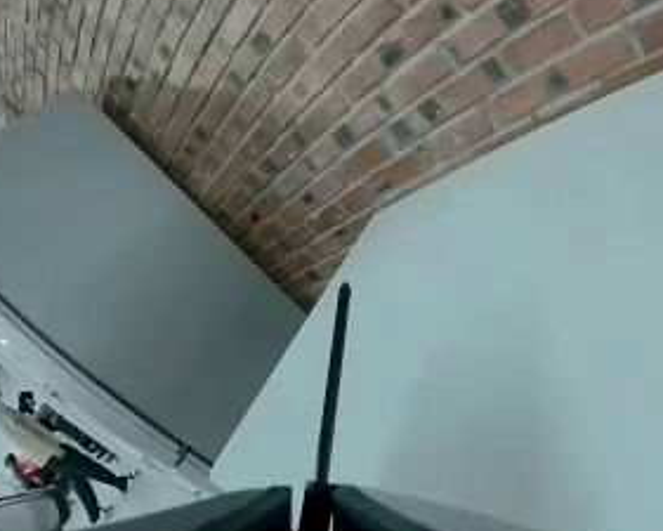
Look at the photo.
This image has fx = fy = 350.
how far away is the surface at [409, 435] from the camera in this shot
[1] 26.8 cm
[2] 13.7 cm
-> [1] 26.8 cm
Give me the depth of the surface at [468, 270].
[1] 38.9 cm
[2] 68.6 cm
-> [1] 38.9 cm
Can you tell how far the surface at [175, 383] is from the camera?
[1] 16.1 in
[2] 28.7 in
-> [2] 28.7 in
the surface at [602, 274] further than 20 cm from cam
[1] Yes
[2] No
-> [1] Yes
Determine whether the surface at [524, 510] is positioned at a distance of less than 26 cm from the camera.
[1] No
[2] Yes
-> [2] Yes
